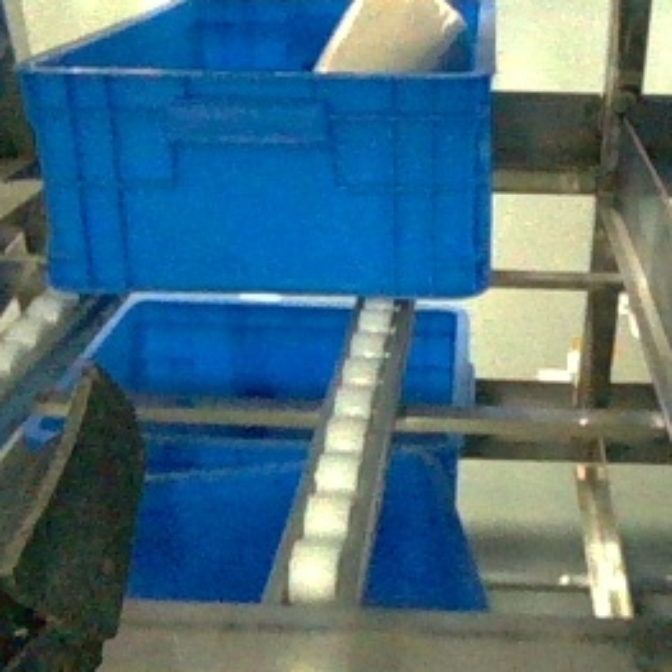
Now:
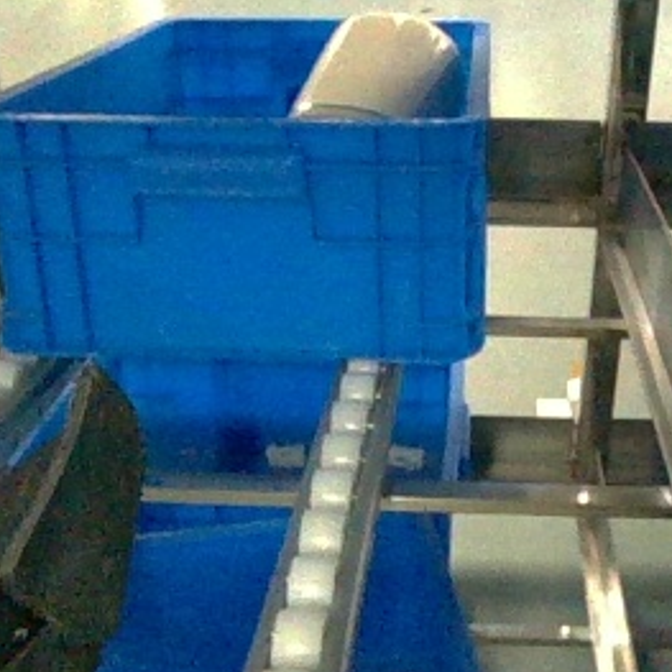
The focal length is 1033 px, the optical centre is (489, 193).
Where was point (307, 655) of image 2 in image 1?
[336, 530]
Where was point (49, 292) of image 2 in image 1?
[92, 234]
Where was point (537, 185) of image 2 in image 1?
[539, 154]
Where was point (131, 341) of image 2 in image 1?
[166, 280]
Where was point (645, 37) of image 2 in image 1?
[640, 17]
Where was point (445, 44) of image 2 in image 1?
[454, 18]
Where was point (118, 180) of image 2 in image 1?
[157, 129]
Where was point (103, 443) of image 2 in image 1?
on the gripper
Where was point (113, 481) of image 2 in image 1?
on the gripper
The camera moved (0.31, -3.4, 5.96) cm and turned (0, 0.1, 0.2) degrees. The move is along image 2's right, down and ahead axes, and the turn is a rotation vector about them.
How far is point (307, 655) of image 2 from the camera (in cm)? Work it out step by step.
In image 1: (336, 530)
Lens distortion: small
Without the rotation = (336, 530) rotated by (0, -0.1, -0.2) degrees = (335, 531)
Parallax in y = 531 - 655 = -124 px
Pixels from centre = 531 - 193 = 338 px
Depth = (focal length × move down - pixels from centre × move ahead) / parallax = (1033 × (-3.4) - 338 × 5.96) / (-124) = (-3512.2 - 2014.48) / (-124) = -5526.68 / (-124) = 44.6 cm
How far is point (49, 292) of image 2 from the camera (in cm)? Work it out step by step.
In image 1: (92, 234)
Lens distortion: small
Without the rotation = (92, 234) rotated by (0, -0.1, -0.2) degrees = (90, 235)
Parallax in y = 235 - 292 = -57 px
Pixels from centre = 235 - 193 = 42 px
Depth = (focal length × move down - pixels from centre × move ahead) / parallax = (1033 × (-3.4) - 42 × 5.96) / (-57) = (-3512.2 - 250.32) / (-57) = -3762.52 / (-57) = 66.0 cm
